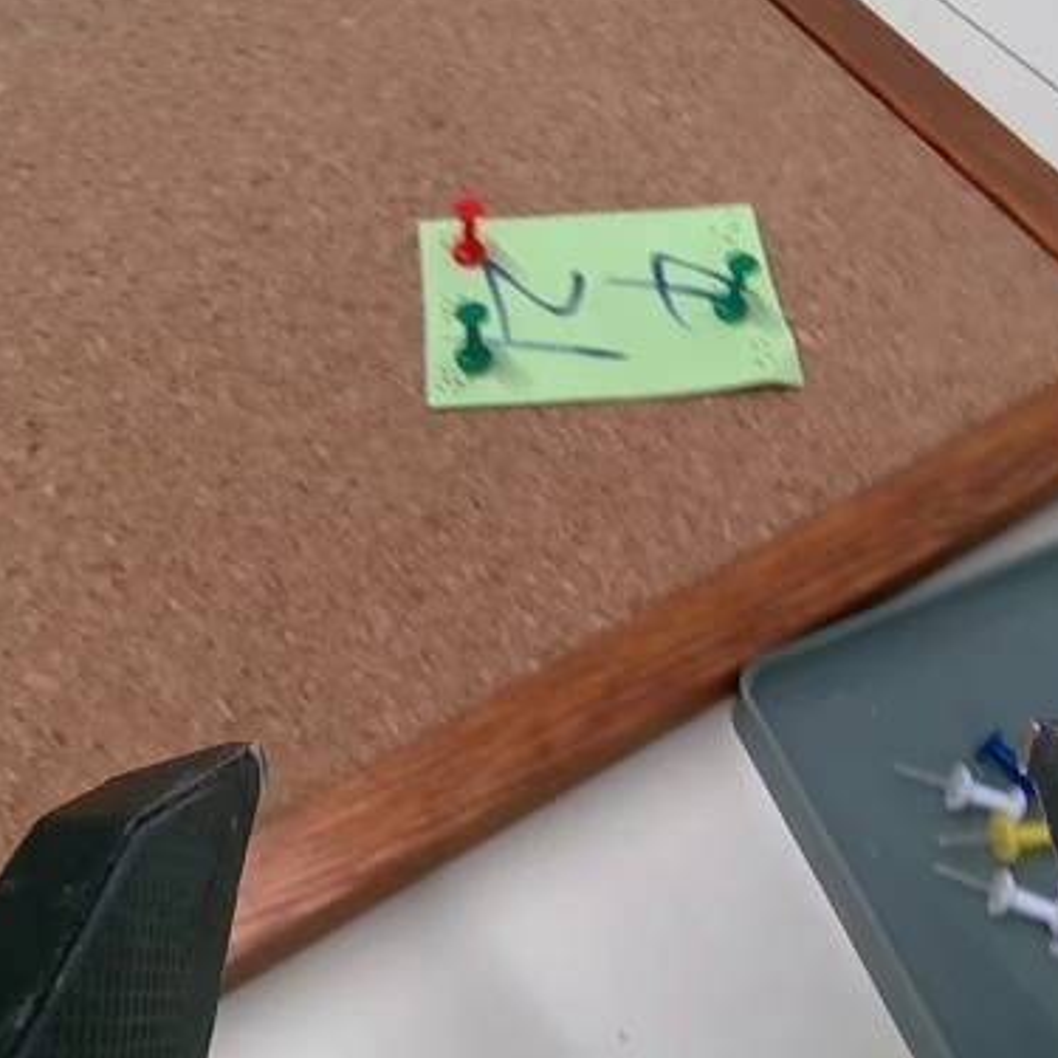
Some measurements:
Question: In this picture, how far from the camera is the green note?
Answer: 24.0 centimeters.

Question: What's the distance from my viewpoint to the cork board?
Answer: 23.8 centimeters.

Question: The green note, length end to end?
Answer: 7.6 centimeters.

